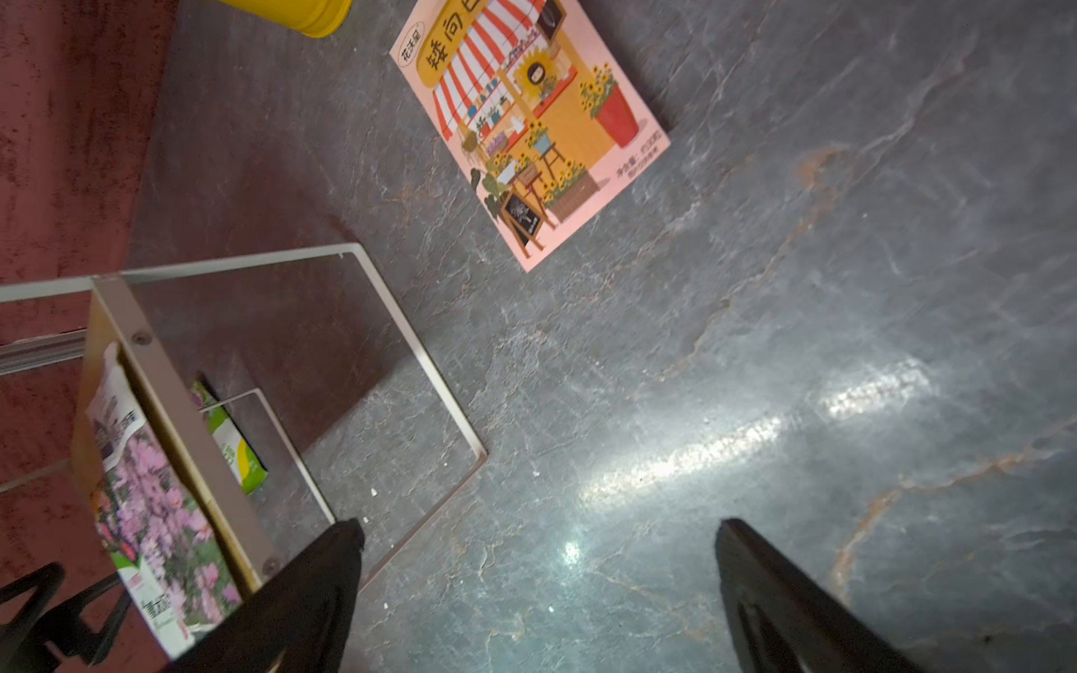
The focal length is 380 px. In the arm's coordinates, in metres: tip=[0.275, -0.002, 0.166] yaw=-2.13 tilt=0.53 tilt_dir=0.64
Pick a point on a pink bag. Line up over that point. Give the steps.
Pink bag: pixel (525, 128)
Spot straight below the gripper: (661, 351)
Offset right in the image: about -0.091 m
Offset up in the image: about 0.122 m
Image right, in the arm's axes = (cos(yaw), sin(yaw)) = (cos(-2.13), sin(-2.13)) = (-0.531, -0.848)
Image up, in the arm's axes = (-sin(yaw), cos(yaw)) = (0.848, -0.531)
Move = offset right * image right + offset up * image up = -0.091 * (-0.531, -0.848) + 0.122 * (0.848, -0.531) = (0.152, 0.012) m
Target = tip + move = (0.275, -0.002) + (0.152, 0.012) = (0.427, 0.010) m
Length of the move = sqrt(0.152^2 + 0.012^2) = 0.152 m
Lined up already (within 0.02 m)? 0.152 >= 0.02, so no
